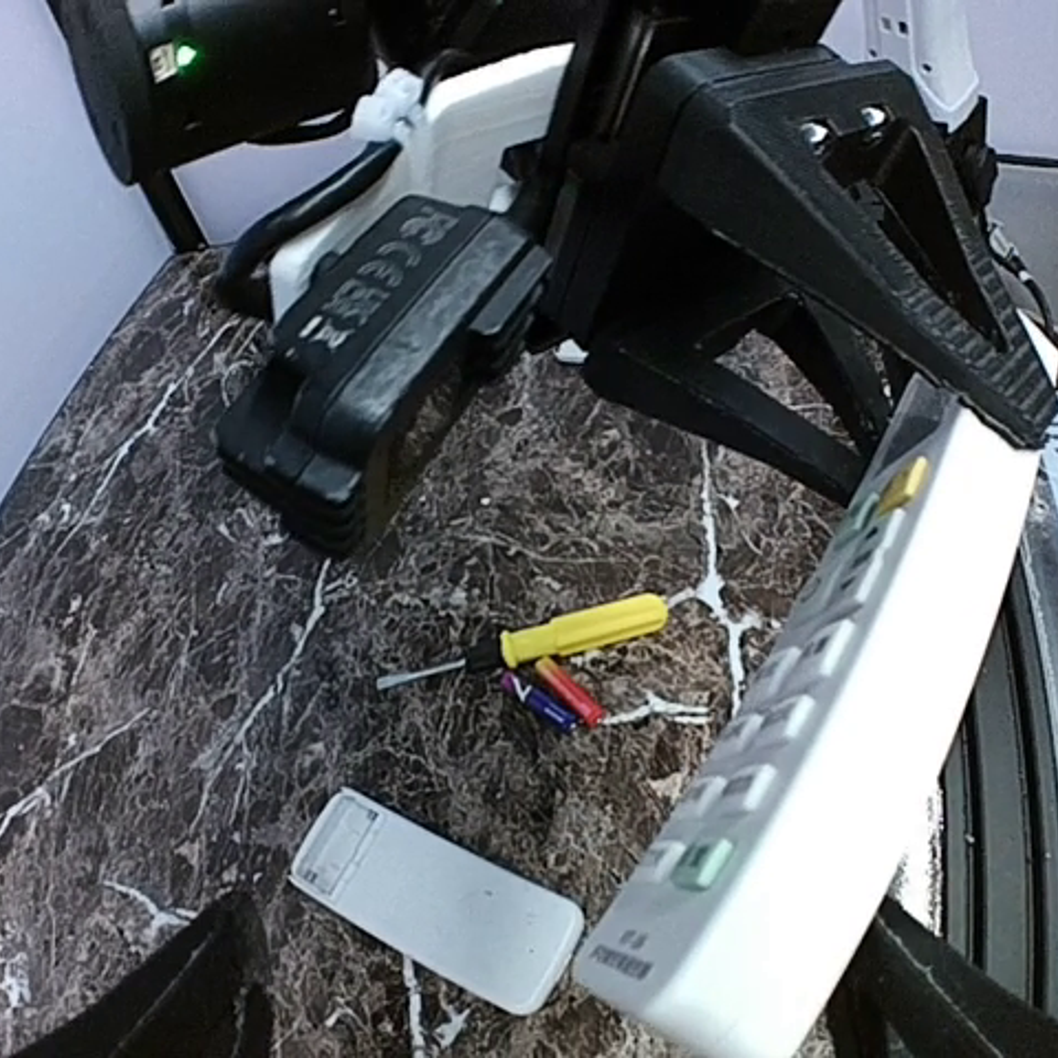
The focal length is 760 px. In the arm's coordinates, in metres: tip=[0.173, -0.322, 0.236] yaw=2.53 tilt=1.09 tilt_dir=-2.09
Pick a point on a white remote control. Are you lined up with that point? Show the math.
White remote control: pixel (847, 664)
Where the gripper would land if it went straight down: (644, 999)
Gap right in the picture ≈ 0.043 m
Gap up in the picture ≈ 0.028 m
Picture right, in the arm's axes = (cos(yaw), sin(yaw)) = (cos(2.53), sin(2.53)) = (-0.819, 0.574)
Picture up, in the arm's axes = (-sin(yaw), cos(yaw)) = (-0.574, -0.819)
Move = gap right × picture right + gap up × picture up = 0.043 × (-0.819, 0.574) + 0.028 × (-0.574, -0.819) = (-0.051, 0.002) m
Target = tip + move = (0.173, -0.322) + (-0.051, 0.002) = (0.122, -0.320) m
Distance to move = √((-0.051)² + 0.002²) = 0.051 m
Lined up (within 0.02 m)? 0.051 ≥ 0.02, so no
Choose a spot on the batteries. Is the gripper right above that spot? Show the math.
Batteries: pixel (549, 708)
Where the gripper would land if it went straight down: (644, 999)
Gap right in the picture ≈ -0.035 m
Gap up in the picture ≈ 0.135 m
Picture right, in the arm's axes = (cos(yaw), sin(yaw)) = (cos(2.53), sin(2.53)) = (-0.819, 0.574)
Picture up, in the arm's axes = (-sin(yaw), cos(yaw)) = (-0.574, -0.819)
Move = gap right × picture right + gap up × picture up = -0.035 × (-0.819, 0.574) + 0.135 × (-0.574, -0.819) = (-0.049, -0.131) m
Target = tip + move = (0.173, -0.322) + (-0.049, -0.131) = (0.124, -0.453) m
Distance to move = √((-0.049)² + (-0.131)²) = 0.140 m
Lined up (within 0.02 m)? 0.140 ≥ 0.02, so no
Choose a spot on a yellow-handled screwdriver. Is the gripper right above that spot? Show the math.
Yellow-handled screwdriver: pixel (558, 635)
Where the gripper would land if it went straight down: (644, 999)
Gap right in the picture ≈ -0.028 m
Gap up in the picture ≈ 0.169 m
Picture right, in the arm's axes = (cos(yaw), sin(yaw)) = (cos(2.53), sin(2.53)) = (-0.819, 0.574)
Picture up, in the arm's axes = (-sin(yaw), cos(yaw)) = (-0.574, -0.819)
Move = gap right × picture right + gap up × picture up = -0.028 × (-0.819, 0.574) + 0.169 × (-0.574, -0.819) = (-0.074, -0.154) m
Target = tip + move = (0.173, -0.322) + (-0.074, -0.154) = (0.099, -0.476) m
Distance to move = √((-0.074)² + (-0.154)²) = 0.171 m
Lined up (within 0.02 m)? 0.171 ≥ 0.02, so no
